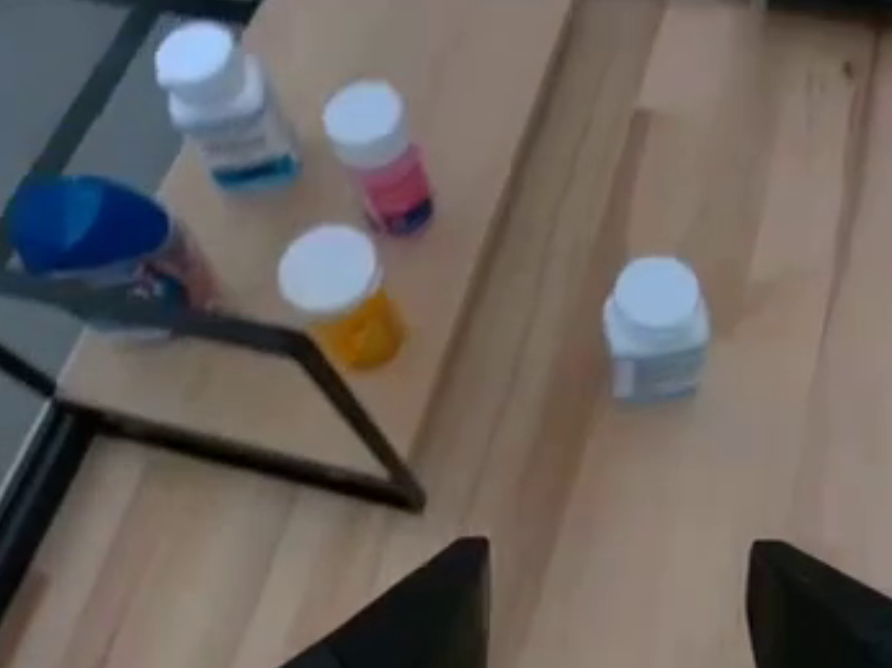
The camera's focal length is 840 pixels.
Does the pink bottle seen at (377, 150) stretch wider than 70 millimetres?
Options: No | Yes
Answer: No
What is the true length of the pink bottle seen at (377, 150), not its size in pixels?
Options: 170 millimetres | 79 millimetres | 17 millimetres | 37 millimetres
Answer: 79 millimetres
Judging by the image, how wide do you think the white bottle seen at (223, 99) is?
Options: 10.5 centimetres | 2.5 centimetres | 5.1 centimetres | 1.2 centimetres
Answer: 5.1 centimetres
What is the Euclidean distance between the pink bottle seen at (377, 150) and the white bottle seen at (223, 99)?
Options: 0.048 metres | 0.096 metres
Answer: 0.096 metres
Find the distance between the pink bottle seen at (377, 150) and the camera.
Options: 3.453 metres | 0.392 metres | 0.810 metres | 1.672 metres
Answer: 0.392 metres
